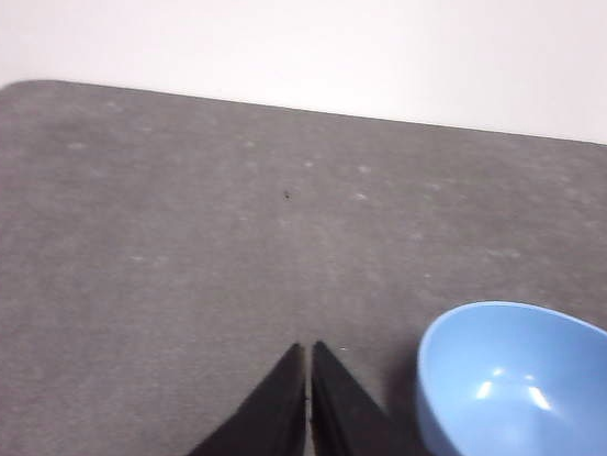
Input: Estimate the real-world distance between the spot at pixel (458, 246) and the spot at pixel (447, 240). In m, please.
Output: 0.012 meters.
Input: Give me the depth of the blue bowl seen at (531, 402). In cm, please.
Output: 28.2 centimeters.
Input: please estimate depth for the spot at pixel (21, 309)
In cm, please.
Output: 30.3 centimeters.
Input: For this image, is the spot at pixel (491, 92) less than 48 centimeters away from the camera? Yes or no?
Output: No.
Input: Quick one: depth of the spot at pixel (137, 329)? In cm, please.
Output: 30.2 centimeters.
